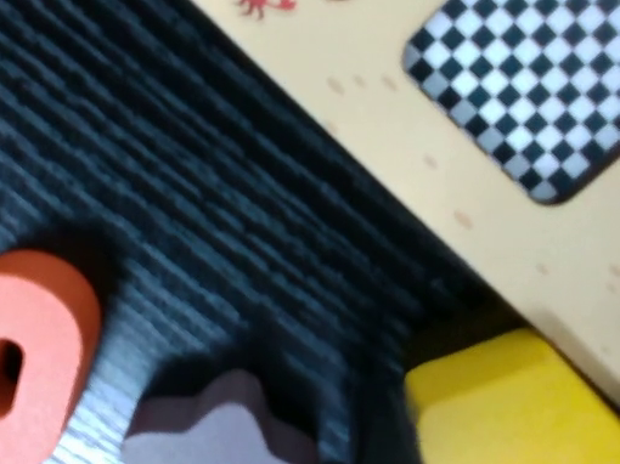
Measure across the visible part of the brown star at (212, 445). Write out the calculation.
Real size ≈ 2.8 cm
Endpoints: (123, 445), (314, 445)
Size in the image = 314 − 123 = 191 px
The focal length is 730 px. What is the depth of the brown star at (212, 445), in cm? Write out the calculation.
Distance from the camera = focal length × real size / size in the image = 730 × 2.8 / 191 = 10.7 cm
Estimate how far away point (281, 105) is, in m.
0.10
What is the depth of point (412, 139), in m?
0.10
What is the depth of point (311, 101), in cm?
9.5
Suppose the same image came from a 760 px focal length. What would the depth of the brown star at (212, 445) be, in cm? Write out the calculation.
Distance from the camera = focal length × real size / size in the image = 760 × 2.8 / 191 = 11.1 cm
